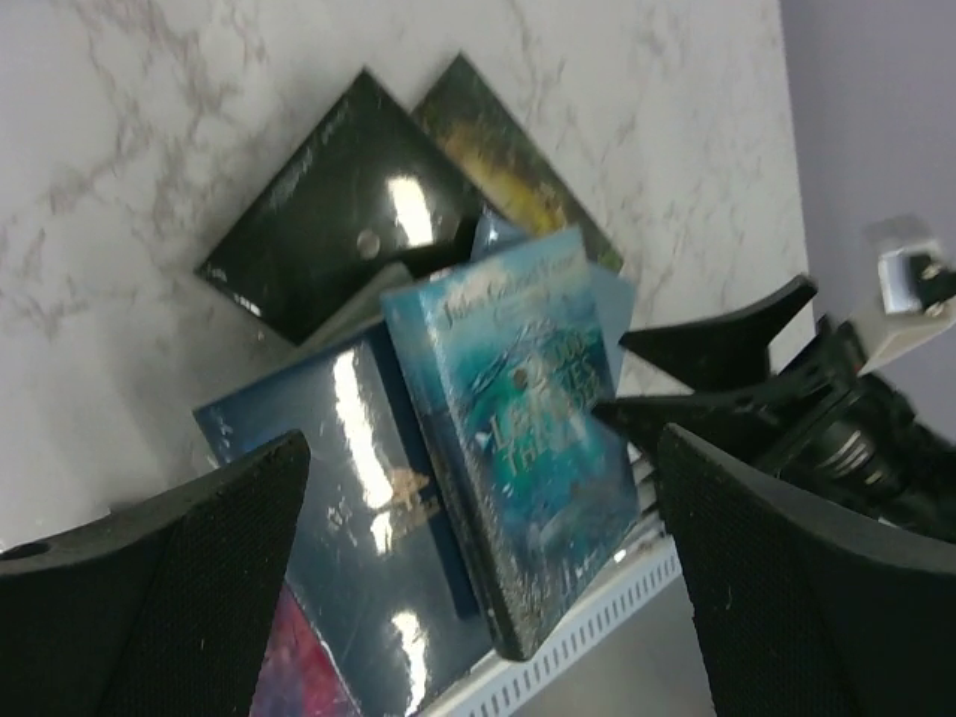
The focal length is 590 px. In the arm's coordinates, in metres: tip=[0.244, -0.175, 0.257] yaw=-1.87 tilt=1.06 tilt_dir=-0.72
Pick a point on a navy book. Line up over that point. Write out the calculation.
Navy book: at (377, 575)
Where the gripper would land: (284, 412)
Offset right in the image ≈ 0.052 m
Offset up in the image ≈ -0.090 m
Image right, in the arm's axes = (cos(yaw), sin(yaw)) = (cos(-1.87), sin(-1.87)) = (-0.295, -0.956)
Image up, in the arm's axes = (-sin(yaw), cos(yaw)) = (0.956, -0.295)
Move = offset right × image right + offset up × image up = 0.052 × (-0.295, -0.956) + (-0.090) × (0.956, -0.295) = (-0.101, -0.023) m
New position = tip + move = (0.244, -0.175) + (-0.101, -0.023) = (0.143, -0.198) m
Length of the move = √((-0.101)² + (-0.023)²) = 0.104 m
Already lined up (within 0.02 m)? 0.104 ≥ 0.02, so no
